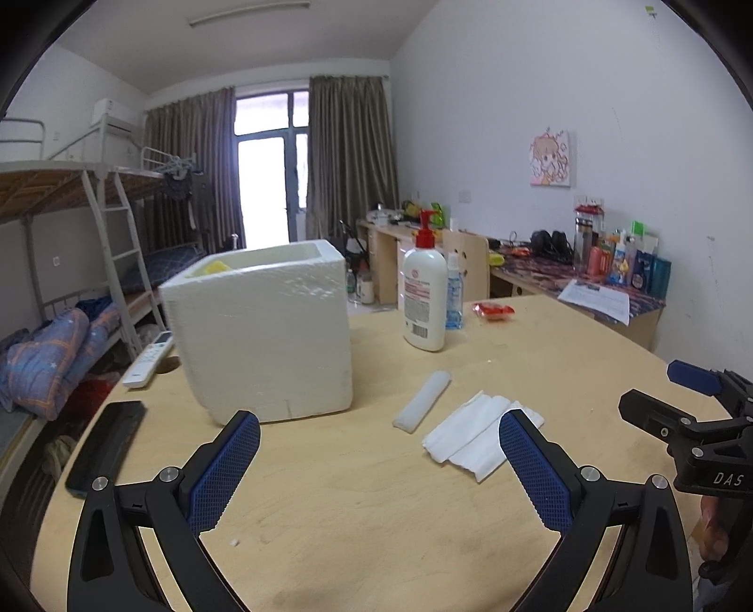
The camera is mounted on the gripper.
Prompt: If the arm drove the camera straight at either of the red packet at 493,311 or the white foam roll at the same speed, which would leave less time to stop before impact?
Response: the white foam roll

Prompt: If the image's left-right axis were reversed, which side of the white remote would the white foam roll be on: left or right?
Response: left

Prompt: If the robot turned its wrist camera as little as possible so that the white remote just slipped out of view, would it turn left or right?
Response: right

